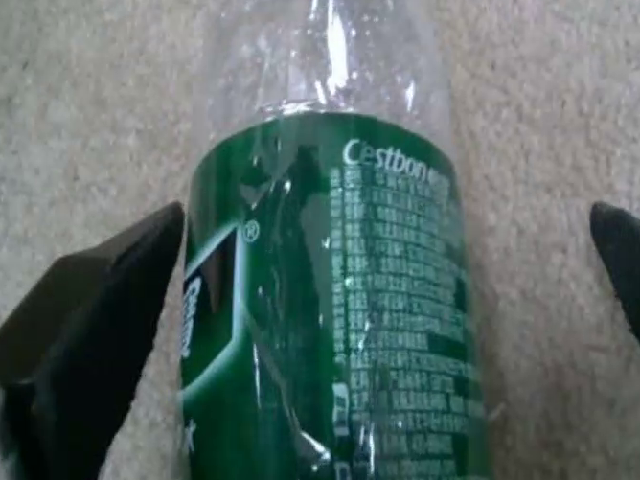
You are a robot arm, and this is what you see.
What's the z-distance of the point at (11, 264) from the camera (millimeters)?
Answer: 150 millimeters, roughly.
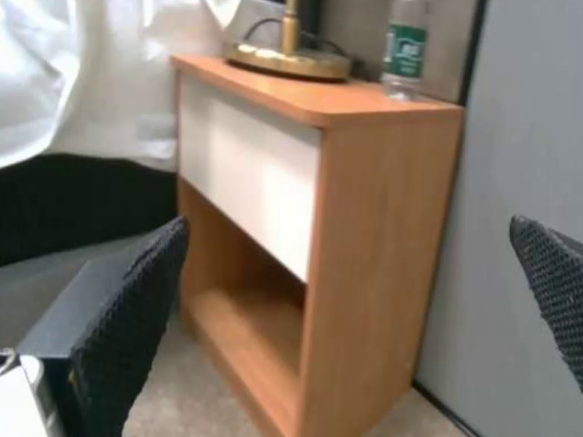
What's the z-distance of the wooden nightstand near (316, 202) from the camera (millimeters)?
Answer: 419 millimeters, roughly.
